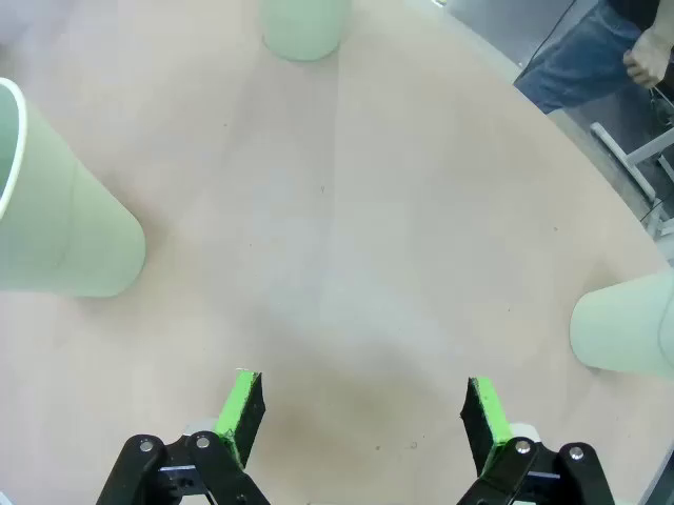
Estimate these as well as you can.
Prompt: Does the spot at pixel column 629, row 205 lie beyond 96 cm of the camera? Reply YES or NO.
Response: YES

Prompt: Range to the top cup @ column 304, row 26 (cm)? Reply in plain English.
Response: 24.0 cm, roughly.

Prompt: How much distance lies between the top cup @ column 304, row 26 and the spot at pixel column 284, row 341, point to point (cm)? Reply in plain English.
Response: About 22.9 cm.

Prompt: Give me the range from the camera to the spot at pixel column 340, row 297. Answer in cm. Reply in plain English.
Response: About 25.7 cm.

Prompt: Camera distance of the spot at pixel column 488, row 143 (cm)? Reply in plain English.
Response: 29.3 cm or so.

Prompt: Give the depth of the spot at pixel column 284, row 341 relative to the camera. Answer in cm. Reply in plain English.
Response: 24.8 cm from the camera.

